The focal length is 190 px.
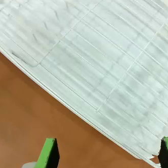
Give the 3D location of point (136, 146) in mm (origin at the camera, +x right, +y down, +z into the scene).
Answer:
(85, 103, 285)

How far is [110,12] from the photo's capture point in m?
0.324

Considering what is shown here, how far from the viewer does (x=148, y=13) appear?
1.073ft

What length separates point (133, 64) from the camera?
309 millimetres

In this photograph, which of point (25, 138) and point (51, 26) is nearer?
point (25, 138)

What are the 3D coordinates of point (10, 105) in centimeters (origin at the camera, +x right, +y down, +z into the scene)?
(-12.3, 3.3, 29.5)

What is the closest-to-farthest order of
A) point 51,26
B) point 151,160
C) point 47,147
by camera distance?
point 47,147 < point 151,160 < point 51,26

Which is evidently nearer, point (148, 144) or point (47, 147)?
point (47, 147)

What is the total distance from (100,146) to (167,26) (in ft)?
0.829

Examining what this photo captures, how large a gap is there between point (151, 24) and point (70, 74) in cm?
17.6

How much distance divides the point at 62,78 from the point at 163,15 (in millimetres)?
227

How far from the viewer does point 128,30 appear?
31.9 centimetres

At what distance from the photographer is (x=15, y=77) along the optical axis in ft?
0.990

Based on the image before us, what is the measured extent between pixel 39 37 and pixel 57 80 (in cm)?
8.5

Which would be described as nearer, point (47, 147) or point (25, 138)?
point (47, 147)

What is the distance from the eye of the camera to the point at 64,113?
294mm

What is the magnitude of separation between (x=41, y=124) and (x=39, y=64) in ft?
0.323

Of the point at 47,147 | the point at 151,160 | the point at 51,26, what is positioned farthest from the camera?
the point at 51,26

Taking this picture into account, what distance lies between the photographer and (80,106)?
0.294 m

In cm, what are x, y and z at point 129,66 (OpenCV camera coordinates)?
(7.7, -3.0, 30.8)

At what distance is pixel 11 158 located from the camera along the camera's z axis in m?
0.280

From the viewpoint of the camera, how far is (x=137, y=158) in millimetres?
282

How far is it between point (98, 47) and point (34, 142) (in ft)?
0.616
